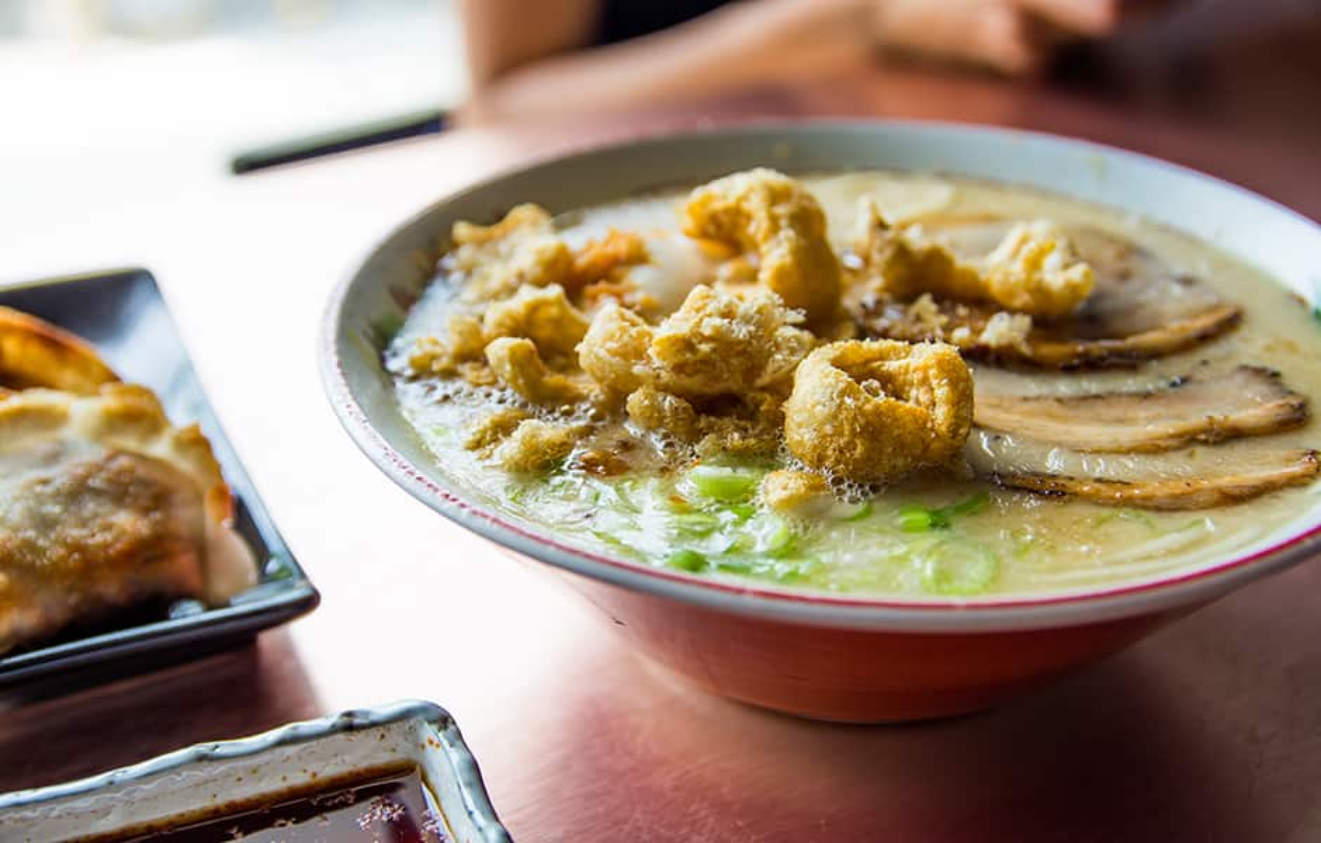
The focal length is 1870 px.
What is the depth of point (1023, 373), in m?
0.393
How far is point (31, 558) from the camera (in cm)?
36.4
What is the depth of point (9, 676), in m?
0.347
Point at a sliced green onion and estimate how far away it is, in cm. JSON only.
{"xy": [939, 514], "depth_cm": 34.3}
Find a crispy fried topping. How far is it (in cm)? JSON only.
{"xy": [879, 409], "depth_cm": 34.3}
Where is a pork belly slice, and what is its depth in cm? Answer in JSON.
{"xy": [1096, 328], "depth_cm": 41.3}
